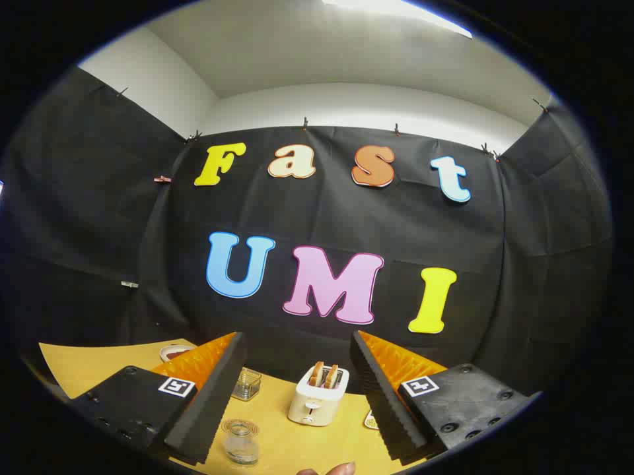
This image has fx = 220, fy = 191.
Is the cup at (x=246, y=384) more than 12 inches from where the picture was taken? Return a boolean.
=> true
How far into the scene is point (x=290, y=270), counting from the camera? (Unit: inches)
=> 31.6 inches
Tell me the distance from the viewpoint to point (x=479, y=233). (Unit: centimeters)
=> 72.4 centimeters
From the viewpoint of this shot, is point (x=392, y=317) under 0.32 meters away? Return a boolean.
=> false
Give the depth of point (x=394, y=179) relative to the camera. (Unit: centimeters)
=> 86.0 centimeters
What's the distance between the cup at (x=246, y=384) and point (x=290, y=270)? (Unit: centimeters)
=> 49.8 centimeters
